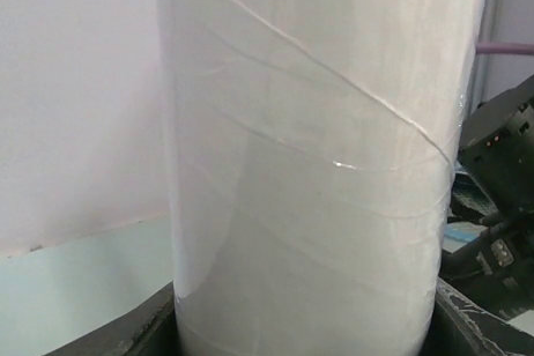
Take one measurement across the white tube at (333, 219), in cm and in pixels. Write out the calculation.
Physical size ≈ 5.1 cm
Endpoints: (172, 219), (443, 219)
Size in pixels = 443 - 172 = 271 px
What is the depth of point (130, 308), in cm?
51.8
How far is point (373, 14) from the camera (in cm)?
7.3
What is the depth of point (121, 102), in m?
0.627
